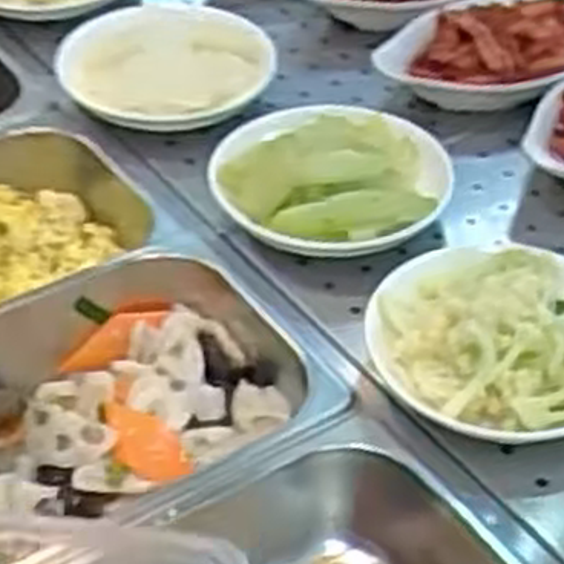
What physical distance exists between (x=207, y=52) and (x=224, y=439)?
1.003 feet

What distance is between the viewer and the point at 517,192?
773 mm

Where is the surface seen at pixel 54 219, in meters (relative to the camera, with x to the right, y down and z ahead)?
(-0.147, -0.039, 0.806)

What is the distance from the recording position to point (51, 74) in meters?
0.849

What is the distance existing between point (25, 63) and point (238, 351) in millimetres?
289

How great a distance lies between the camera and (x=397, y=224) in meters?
0.711

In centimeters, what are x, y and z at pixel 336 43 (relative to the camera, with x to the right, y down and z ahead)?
(4.1, -17.6, 92.8)

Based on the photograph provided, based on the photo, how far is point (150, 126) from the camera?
813mm

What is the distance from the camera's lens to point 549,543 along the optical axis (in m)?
0.565

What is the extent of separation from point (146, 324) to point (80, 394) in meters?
0.055

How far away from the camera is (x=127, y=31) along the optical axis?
2.818 ft

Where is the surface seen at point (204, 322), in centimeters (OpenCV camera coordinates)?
(-4.5, 2.4, 71.1)

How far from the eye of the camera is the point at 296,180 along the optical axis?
2.423 feet

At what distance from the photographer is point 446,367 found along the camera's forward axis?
2.019ft

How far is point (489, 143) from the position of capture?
32.35 inches

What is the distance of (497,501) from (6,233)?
14.67 inches
